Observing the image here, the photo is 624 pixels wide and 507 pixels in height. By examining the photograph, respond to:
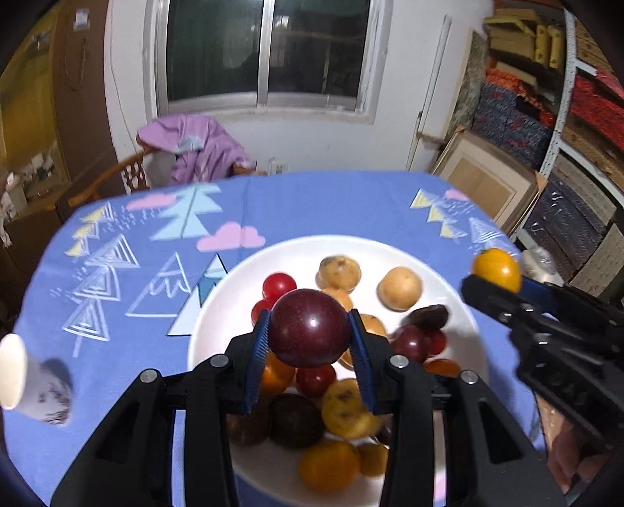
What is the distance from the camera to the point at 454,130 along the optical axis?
43.26 inches

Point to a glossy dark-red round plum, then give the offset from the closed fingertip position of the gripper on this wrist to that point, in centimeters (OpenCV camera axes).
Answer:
[310, 328], offset (0.1, -0.5, -3.4)

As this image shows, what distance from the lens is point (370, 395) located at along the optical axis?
0.068m

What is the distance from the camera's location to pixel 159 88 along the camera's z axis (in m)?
0.816

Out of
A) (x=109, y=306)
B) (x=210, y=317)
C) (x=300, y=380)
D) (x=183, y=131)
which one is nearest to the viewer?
(x=300, y=380)

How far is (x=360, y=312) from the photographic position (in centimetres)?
22.9

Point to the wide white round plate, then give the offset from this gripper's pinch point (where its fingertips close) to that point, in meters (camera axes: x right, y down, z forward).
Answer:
[429,286], offset (0.130, -0.003, 0.103)

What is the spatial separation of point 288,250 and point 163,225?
200 millimetres

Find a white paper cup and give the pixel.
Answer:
(31, 380)

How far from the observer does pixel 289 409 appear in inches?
5.36

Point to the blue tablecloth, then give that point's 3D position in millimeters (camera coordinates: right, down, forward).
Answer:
(312, 203), at (7, -81, 358)

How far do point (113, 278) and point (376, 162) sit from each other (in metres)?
1.371

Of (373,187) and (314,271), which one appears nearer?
(314,271)

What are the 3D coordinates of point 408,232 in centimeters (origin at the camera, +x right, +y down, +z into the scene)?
(15.1, -3.7, 33.8)

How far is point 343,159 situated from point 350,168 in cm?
6.9

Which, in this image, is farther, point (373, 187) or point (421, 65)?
point (421, 65)

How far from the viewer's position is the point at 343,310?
0.362ft

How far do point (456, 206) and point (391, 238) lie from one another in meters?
0.208

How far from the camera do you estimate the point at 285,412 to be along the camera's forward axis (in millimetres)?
134

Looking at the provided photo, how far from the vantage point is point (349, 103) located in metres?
1.116

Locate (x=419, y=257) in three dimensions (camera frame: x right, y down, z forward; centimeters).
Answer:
(15.2, 0.1, 30.2)
